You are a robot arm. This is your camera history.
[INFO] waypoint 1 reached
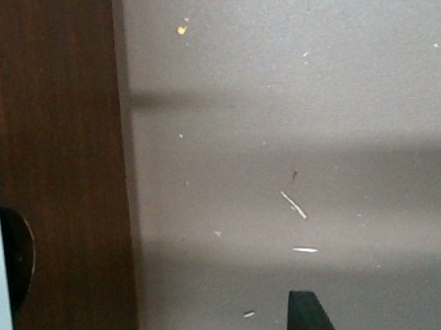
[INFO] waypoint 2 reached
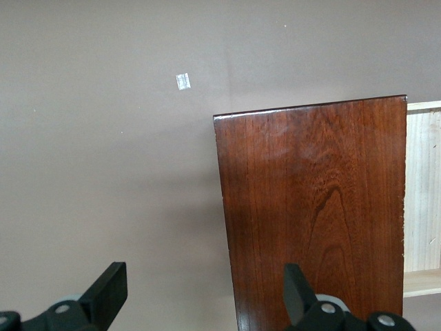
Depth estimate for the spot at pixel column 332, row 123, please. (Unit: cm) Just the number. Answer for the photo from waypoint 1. 24.2
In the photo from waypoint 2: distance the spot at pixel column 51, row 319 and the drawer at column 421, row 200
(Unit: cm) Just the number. 56.1
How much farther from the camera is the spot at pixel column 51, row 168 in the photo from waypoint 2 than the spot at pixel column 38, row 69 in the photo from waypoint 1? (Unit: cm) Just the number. 38.6
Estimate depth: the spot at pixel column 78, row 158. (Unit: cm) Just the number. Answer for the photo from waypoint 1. 21.7
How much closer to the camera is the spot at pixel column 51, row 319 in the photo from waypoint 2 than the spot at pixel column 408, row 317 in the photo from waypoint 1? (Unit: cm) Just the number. 15.5
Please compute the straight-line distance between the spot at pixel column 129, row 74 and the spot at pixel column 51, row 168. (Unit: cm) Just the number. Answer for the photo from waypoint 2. 26.4
